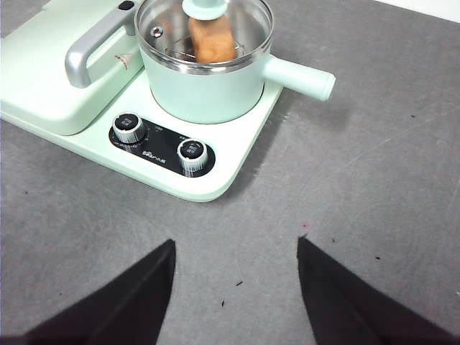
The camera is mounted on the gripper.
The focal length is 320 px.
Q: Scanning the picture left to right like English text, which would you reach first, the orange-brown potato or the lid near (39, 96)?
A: the lid
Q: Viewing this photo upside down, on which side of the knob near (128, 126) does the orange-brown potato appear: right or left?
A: left
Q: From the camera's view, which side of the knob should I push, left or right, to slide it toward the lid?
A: right
